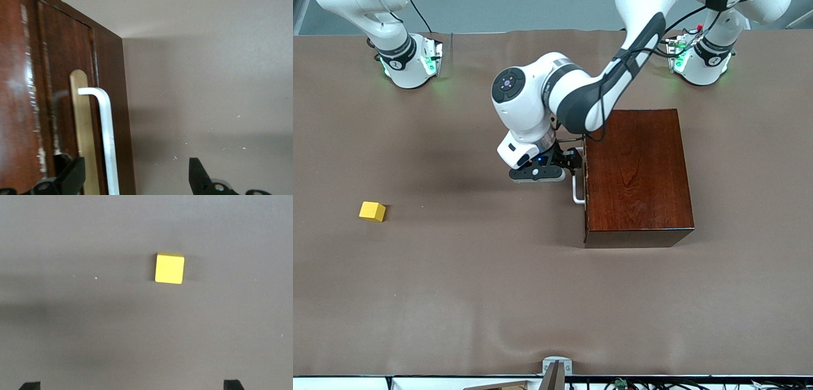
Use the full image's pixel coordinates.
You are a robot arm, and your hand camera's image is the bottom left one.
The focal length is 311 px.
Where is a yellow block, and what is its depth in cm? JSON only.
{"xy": [169, 268], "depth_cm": 56.3}
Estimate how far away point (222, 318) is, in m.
0.62
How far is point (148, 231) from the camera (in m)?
0.60
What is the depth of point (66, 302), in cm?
63.4
